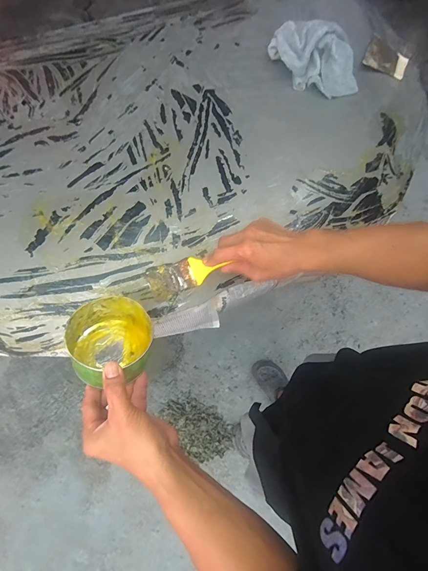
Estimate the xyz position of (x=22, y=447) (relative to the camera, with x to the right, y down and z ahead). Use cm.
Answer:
(-79.6, 67.4, 124.4)

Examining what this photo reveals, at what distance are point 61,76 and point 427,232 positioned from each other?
78.1 cm

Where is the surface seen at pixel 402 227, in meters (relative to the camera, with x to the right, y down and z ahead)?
(0.229, -0.070, 0.362)

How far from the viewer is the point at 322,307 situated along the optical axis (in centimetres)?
149.6

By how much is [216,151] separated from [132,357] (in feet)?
1.33

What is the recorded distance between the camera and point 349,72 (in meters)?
0.64

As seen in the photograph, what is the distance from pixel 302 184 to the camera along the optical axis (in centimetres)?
55.9

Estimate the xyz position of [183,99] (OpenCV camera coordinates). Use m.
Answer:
(-0.063, -0.389, 0.626)

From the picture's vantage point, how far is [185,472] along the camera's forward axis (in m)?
0.33

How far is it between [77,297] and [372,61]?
2.755 feet

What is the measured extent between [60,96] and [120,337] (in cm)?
56.1

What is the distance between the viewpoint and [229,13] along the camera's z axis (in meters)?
0.78

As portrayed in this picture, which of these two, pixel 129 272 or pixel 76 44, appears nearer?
pixel 129 272

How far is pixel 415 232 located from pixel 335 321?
46.67 inches

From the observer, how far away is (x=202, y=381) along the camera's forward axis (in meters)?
1.34

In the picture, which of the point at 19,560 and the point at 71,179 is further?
the point at 19,560

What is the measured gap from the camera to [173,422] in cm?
125.9

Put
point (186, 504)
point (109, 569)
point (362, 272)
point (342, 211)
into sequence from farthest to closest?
point (109, 569) > point (342, 211) > point (362, 272) > point (186, 504)

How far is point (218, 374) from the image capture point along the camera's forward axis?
1.35 m

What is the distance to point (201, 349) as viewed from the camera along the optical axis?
1.39 meters

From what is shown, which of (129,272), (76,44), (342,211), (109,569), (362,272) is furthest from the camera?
(109,569)

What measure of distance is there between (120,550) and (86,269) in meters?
1.20

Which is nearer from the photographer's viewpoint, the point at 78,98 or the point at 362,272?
the point at 362,272
